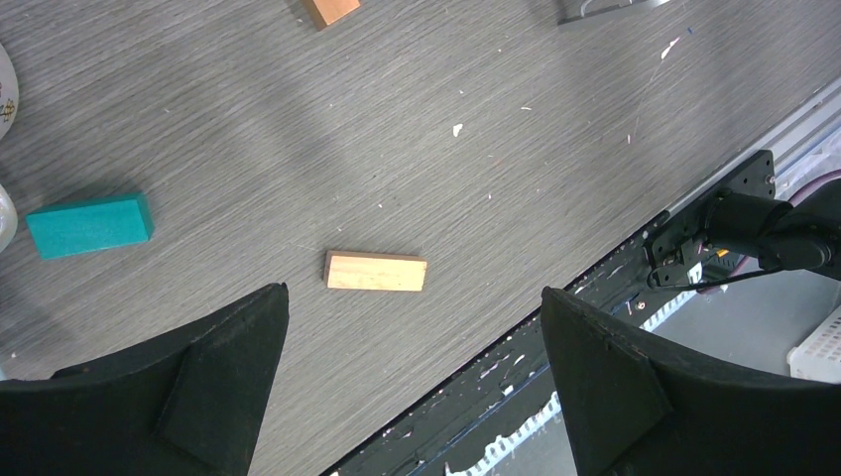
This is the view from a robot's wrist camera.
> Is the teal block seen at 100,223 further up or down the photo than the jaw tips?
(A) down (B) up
B
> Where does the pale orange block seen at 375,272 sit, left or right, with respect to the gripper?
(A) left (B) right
A
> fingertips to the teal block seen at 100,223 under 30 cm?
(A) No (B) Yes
B
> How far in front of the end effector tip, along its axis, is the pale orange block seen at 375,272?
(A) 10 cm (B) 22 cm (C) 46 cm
A
